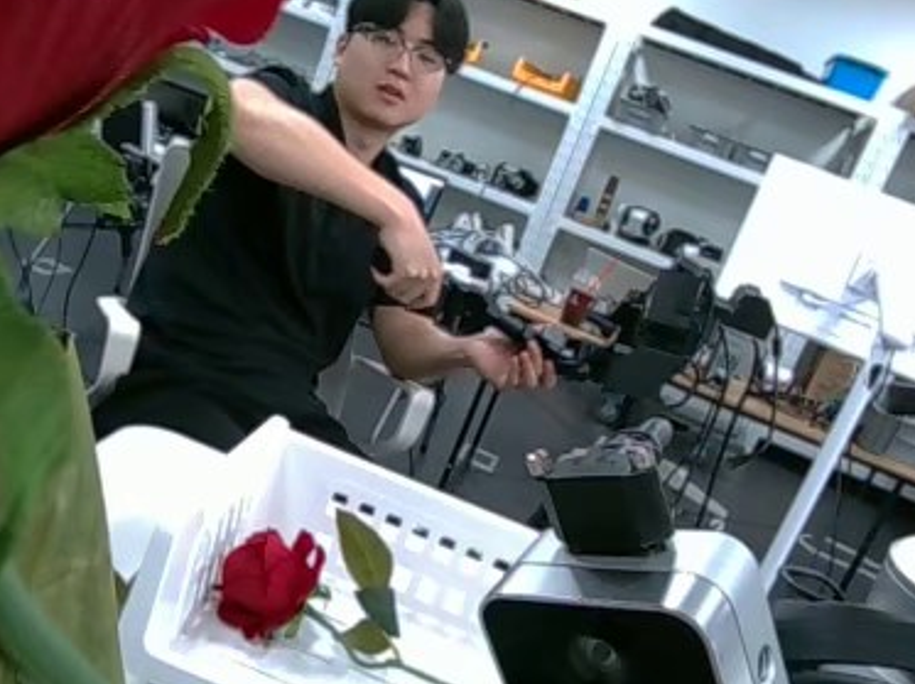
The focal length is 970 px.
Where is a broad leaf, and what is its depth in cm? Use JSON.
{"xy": [366, 557], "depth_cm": 71.0}
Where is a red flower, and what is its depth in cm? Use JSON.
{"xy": [261, 584], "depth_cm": 70.1}
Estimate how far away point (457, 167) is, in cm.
576.8
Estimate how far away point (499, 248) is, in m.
3.159
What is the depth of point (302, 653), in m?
0.729
